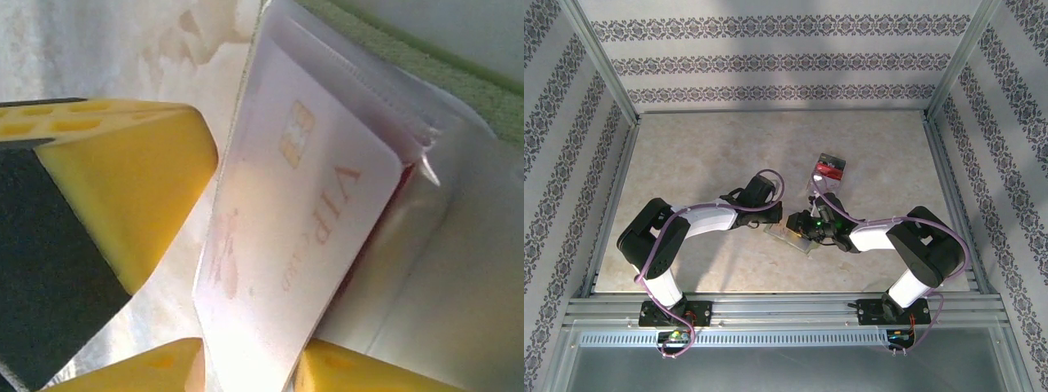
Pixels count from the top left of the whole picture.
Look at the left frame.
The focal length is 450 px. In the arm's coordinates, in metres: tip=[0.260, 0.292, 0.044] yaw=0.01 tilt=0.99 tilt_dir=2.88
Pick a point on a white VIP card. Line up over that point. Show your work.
White VIP card: pixel (281, 243)
Spot straight below the gripper: (348, 320)
Error right in the image: about 0.004 m
Error up in the image: about 0.027 m
Image right, in the arm's axes = (cos(yaw), sin(yaw)) = (cos(0.01), sin(0.01)) = (1.000, 0.010)
Image up, in the arm's axes = (-sin(yaw), cos(yaw)) = (-0.010, 1.000)
Move = error right * image right + error up * image up = 0.004 * (1.000, 0.010) + 0.027 * (-0.010, 1.000) = (0.004, 0.027) m
Target = tip + move = (0.260, 0.292) + (0.004, 0.027) = (0.264, 0.319) m
Distance to move = sqrt(0.004^2 + 0.027^2) = 0.027 m
Lined up already (within 0.02 m)? 0.027 >= 0.02, so no
